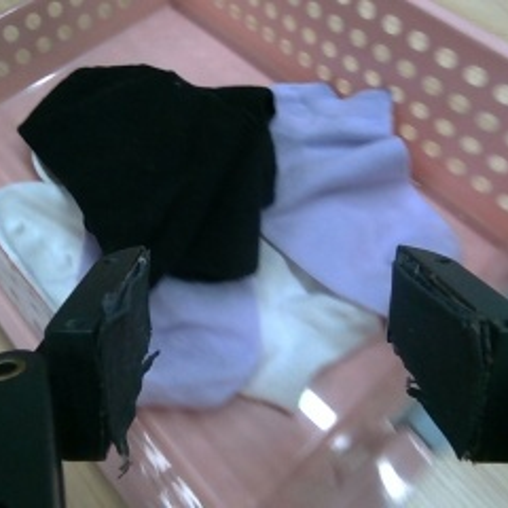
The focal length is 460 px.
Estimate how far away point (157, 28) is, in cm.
31.1
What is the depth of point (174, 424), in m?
0.199
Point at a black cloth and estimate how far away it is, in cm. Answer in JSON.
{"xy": [153, 144], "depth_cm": 22.4}
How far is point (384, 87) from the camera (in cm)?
23.4
